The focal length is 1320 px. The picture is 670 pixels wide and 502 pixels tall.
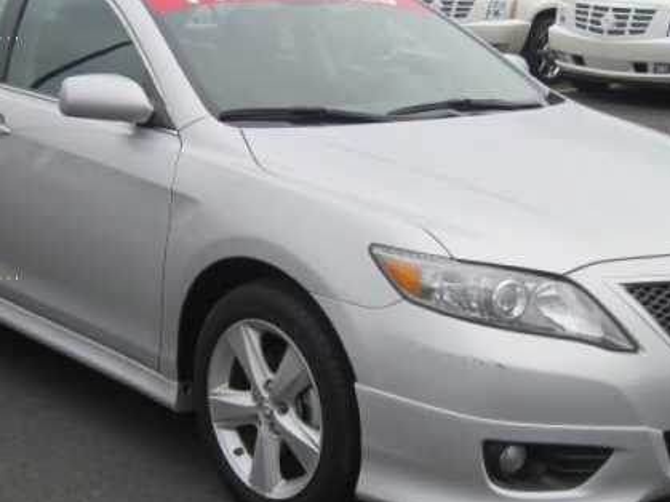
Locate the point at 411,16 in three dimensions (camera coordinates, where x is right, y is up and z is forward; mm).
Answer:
(309, 945, 5290)

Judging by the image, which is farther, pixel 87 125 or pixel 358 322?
pixel 87 125

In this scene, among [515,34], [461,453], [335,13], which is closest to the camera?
[461,453]

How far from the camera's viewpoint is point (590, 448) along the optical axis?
342 centimetres

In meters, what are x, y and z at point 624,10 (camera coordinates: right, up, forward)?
(2.92, 2.43, 13.28)

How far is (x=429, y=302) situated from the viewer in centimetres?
343

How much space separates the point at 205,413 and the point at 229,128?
888 mm

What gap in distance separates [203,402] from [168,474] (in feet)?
1.13

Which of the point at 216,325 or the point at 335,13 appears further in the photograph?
the point at 335,13

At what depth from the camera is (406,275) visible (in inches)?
136

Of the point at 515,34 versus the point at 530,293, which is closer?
the point at 530,293

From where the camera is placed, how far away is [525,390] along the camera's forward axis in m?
3.35

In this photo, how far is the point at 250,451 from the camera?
4.01 metres

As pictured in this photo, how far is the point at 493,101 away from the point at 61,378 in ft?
6.45

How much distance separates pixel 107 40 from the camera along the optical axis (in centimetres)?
468

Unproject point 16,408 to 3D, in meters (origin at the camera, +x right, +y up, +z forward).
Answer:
(-1.15, -0.57, 4.80)

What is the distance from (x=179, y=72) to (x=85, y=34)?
62 cm

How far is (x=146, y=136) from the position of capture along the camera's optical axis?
4298 millimetres

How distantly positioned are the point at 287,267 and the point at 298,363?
0.90ft

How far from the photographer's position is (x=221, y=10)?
4722 millimetres

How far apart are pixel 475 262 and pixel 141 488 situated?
4.55 feet

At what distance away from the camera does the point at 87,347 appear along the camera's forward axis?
4516 millimetres

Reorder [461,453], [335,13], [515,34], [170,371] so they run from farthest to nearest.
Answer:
[515,34] > [335,13] > [170,371] > [461,453]
